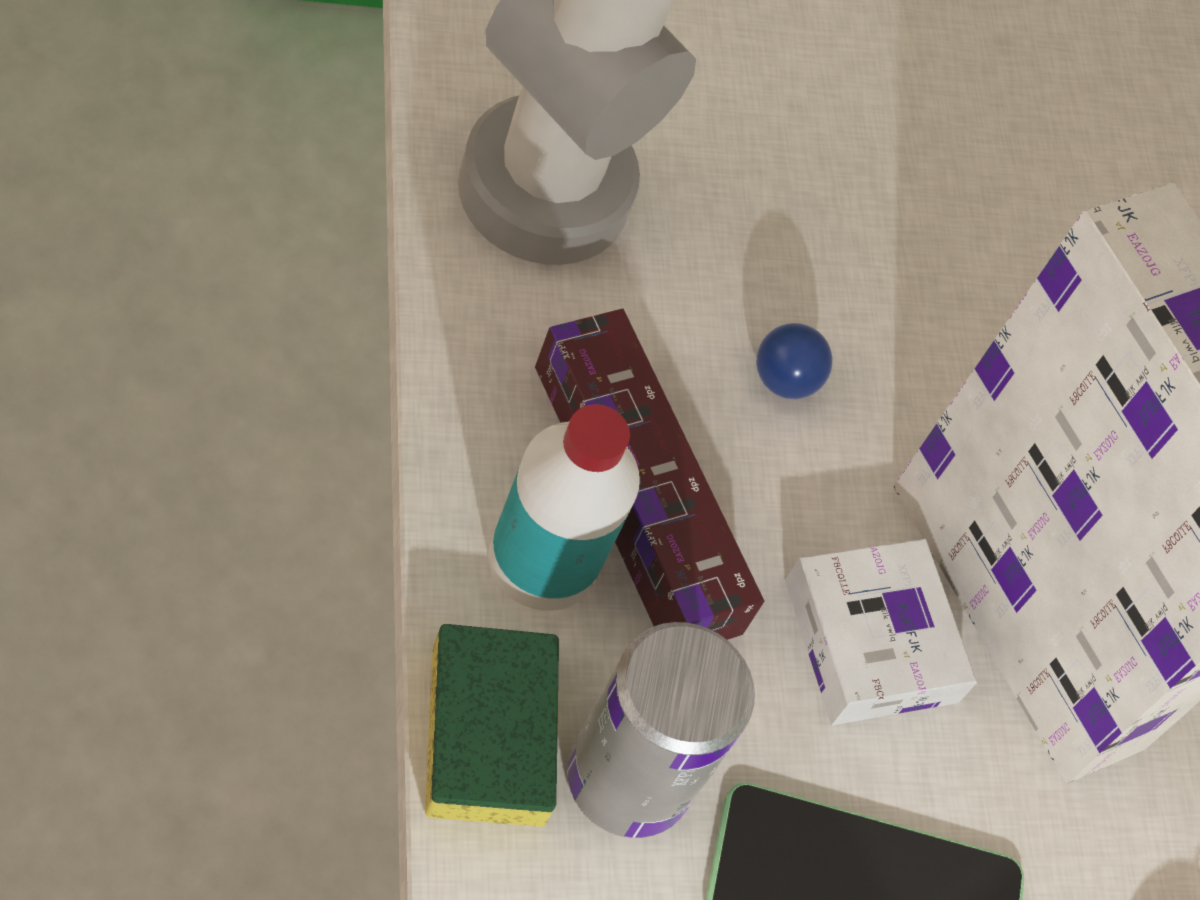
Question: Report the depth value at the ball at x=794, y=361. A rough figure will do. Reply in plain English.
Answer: The ball at x=794, y=361 is at a depth of 1243 mm.

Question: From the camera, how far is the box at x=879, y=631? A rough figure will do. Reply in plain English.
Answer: In camera coordinates, the box at x=879, y=631 has a depth of 1182 mm.

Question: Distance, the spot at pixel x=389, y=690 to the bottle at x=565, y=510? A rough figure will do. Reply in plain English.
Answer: Taking depth into account, the spot at pixel x=389, y=690 and the bottle at x=565, y=510 are 910 mm apart.

